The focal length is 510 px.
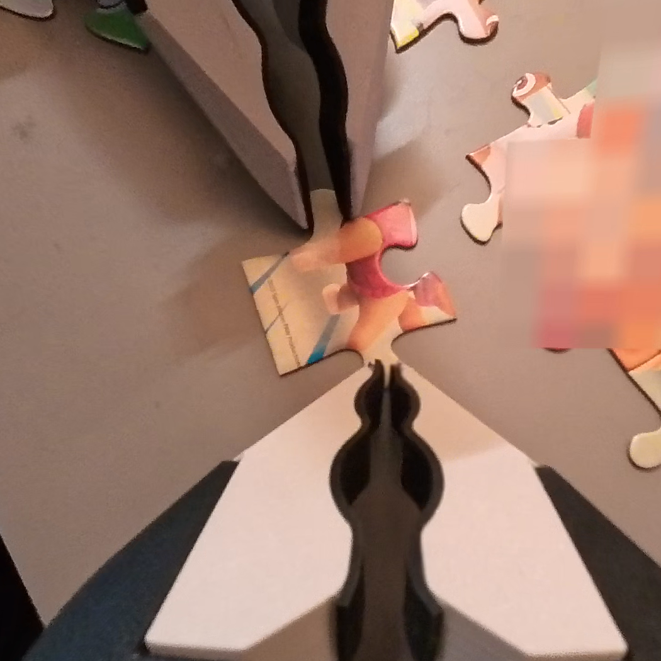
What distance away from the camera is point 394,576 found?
0.138 m

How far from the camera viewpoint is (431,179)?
17.5 centimetres

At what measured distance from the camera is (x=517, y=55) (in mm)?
185

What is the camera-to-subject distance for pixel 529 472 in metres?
0.086

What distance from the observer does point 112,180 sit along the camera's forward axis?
190 millimetres

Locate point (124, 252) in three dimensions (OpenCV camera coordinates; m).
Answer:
(-0.064, -0.021, 0.181)

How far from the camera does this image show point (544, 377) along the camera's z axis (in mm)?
150

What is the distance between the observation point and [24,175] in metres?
0.194

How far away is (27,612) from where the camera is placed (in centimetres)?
17.1

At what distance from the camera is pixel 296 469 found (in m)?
0.091
